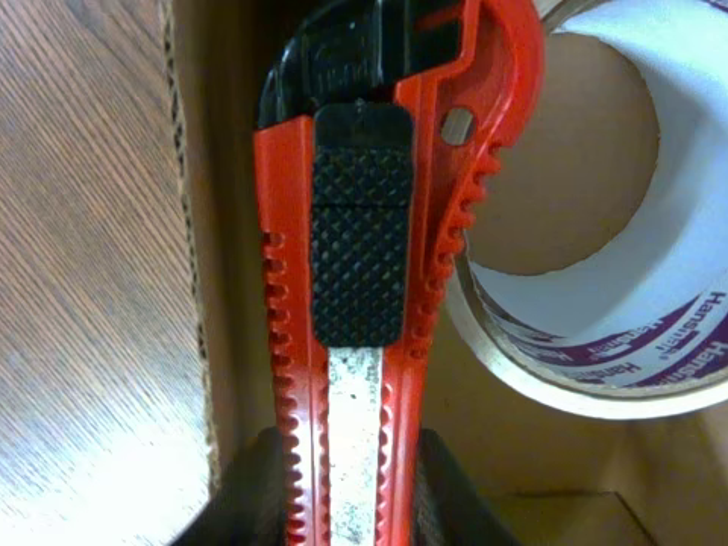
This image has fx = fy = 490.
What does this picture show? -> A red and black utility knife is seen close up between dark gripper fingers, over a cardboard box that holds a roll of tape, with a wood-grain surface to the left.
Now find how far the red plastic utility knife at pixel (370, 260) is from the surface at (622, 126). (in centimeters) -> 12.9cm.
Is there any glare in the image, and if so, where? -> Yes, there is bright glare in the lower left corner.
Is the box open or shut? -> Open
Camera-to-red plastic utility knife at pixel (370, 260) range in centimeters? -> 7.0cm.
